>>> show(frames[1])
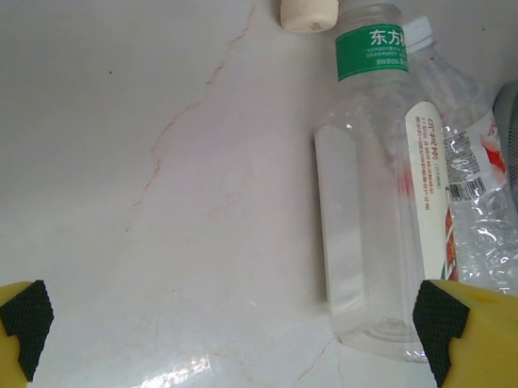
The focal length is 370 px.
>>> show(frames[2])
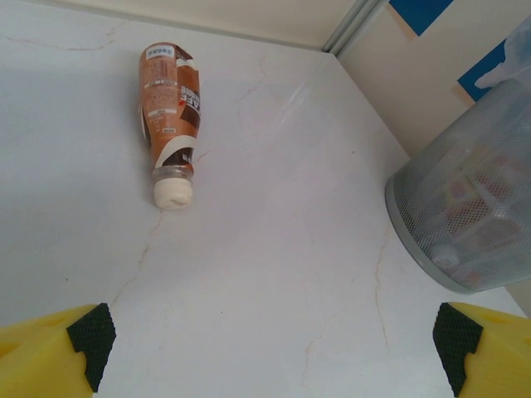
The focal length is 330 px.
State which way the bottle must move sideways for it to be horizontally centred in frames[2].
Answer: right
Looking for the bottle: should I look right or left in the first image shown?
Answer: right
